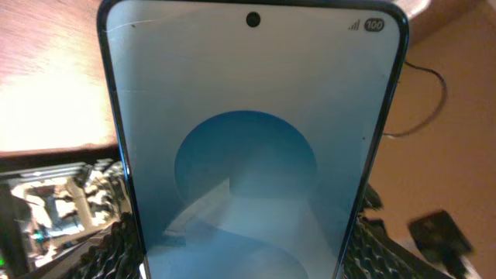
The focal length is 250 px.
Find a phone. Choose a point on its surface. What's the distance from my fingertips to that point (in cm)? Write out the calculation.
Where the fingertips would meet: at (245, 229), depth ~ 9.5 cm
Phone: at (252, 81), depth ~ 6.6 cm
Forward = object depth - fingertip depth = 6.6 - 9.5 = -2.9 cm
Right of the fingertips ~ 0.2 cm
Down from the fingertips ~ -4.9 cm
Total distance = sqrt(forward**2 + right**2 + down**2) = sqrt((-2.9)**2 + 0.2**2 + (-4.9)**2) = 5.7 cm
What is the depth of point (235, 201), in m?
0.08
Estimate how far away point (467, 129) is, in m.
0.69
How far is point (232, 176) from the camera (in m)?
0.08
